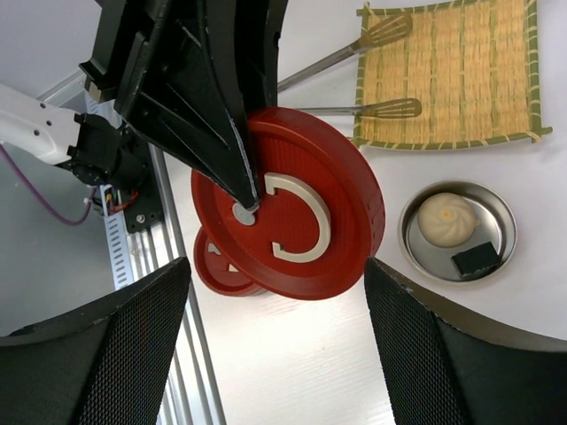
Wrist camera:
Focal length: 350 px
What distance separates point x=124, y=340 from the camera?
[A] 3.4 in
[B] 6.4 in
A
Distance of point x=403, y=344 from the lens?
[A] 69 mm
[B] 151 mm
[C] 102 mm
C
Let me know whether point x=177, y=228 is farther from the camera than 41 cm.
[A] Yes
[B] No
A
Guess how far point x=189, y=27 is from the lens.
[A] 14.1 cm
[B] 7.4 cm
A
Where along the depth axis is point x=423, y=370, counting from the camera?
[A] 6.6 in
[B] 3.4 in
B
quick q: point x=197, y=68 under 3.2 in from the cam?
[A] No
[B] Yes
A
